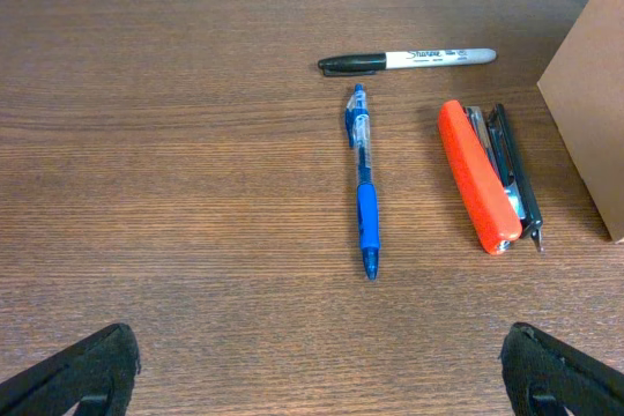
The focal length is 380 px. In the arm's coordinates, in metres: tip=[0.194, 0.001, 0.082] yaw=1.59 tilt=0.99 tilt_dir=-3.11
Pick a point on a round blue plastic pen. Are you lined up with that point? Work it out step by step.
Round blue plastic pen: at (364, 186)
Where the gripper would land if it went straight down: (323, 383)
Offset right in the picture ≈ 0.023 m
Offset up in the picture ≈ 0.105 m
Picture right, in the arm's axes = (cos(yaw), sin(yaw)) = (cos(1.59), sin(1.59)) = (-0.019, 1.000)
Picture up, in the arm's axes = (-sin(yaw), cos(yaw)) = (-1.000, -0.019)
Move = offset right × picture right + offset up × picture up = 0.023 × (-0.019, 1.000) + 0.105 × (-1.000, -0.019) = (-0.105, 0.021) m
New position = tip + move = (0.194, 0.001) + (-0.105, 0.021) = (0.089, 0.022) m
Length of the move = √((-0.105)² + 0.021²) = 0.107 m
Lined up (within 0.02 m)? 0.107 ≥ 0.02, so no
